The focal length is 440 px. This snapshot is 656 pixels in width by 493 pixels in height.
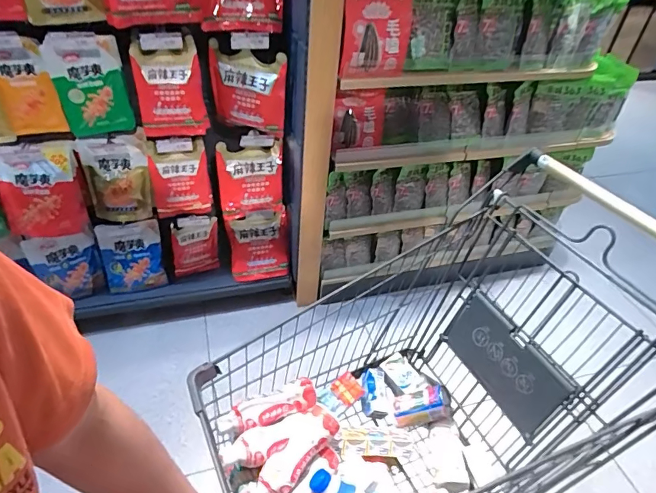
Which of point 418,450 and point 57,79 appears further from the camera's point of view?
point 57,79

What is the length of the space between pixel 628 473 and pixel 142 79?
1.832 metres

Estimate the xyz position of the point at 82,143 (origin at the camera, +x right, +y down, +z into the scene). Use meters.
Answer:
(-0.755, -0.316, 1.360)

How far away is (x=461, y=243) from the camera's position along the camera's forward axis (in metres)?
0.992

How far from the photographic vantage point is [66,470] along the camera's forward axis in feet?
1.260

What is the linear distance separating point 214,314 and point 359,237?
2.100ft

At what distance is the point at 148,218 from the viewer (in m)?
1.534

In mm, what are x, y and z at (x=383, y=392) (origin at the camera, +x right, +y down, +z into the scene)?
(128, 337, 1022)

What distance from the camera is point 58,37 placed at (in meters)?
1.104

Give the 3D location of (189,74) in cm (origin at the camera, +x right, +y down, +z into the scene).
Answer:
(-39.0, -48.3, 124.7)

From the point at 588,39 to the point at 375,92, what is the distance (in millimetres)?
784

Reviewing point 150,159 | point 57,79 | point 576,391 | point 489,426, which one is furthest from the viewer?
point 150,159

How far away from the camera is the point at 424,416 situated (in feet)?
3.114

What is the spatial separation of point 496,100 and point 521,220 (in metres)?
0.833

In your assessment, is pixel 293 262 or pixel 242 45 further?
pixel 293 262

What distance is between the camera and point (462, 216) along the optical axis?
0.991 meters

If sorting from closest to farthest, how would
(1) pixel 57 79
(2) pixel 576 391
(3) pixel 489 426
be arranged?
(2) pixel 576 391 < (3) pixel 489 426 < (1) pixel 57 79

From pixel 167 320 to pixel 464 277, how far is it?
117.7 cm

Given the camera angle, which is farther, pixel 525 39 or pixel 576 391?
pixel 525 39

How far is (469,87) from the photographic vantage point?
1494 millimetres

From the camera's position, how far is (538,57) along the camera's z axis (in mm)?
1511

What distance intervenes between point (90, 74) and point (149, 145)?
9.69 inches

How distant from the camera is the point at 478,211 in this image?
968 mm
